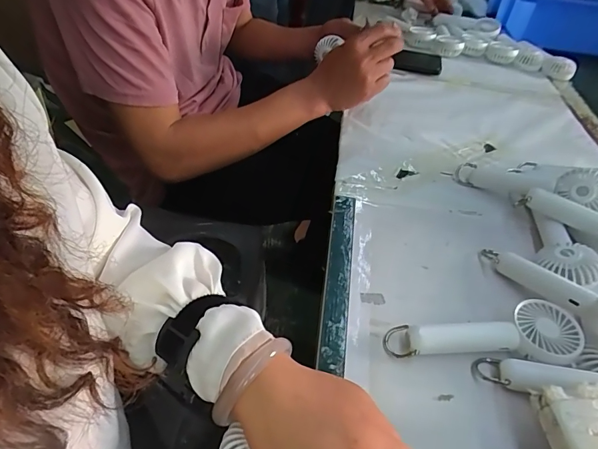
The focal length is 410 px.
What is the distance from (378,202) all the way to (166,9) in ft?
1.251

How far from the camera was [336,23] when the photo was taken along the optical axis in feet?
2.115

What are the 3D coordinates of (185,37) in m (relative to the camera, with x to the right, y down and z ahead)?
(-0.173, -0.285, 0.607)

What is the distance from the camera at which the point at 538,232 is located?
49.5 centimetres

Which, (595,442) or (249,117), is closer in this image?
(595,442)

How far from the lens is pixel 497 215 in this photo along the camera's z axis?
51.6 cm

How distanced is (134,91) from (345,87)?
28.8cm

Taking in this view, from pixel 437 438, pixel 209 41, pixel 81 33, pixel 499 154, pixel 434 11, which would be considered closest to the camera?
pixel 437 438

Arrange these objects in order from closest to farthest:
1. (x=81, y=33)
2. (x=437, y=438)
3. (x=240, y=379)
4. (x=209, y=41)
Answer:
(x=240, y=379)
(x=437, y=438)
(x=81, y=33)
(x=209, y=41)

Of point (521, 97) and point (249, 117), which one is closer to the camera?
point (249, 117)

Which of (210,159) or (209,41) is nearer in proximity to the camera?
(210,159)

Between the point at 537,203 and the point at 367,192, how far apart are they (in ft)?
0.626

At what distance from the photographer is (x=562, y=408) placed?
291 millimetres

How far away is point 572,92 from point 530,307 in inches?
24.20

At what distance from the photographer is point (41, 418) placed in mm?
173

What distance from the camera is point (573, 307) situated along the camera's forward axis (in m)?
0.380

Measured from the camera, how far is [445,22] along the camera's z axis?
0.948 meters

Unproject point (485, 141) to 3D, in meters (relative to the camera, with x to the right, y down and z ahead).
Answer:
(0.282, -0.127, 0.631)

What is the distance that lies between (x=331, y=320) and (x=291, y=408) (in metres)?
0.141

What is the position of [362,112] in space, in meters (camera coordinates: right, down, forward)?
(0.099, -0.177, 0.643)

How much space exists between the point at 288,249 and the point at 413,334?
1.027m

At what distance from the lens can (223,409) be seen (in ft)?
0.860

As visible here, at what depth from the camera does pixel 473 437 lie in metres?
0.322
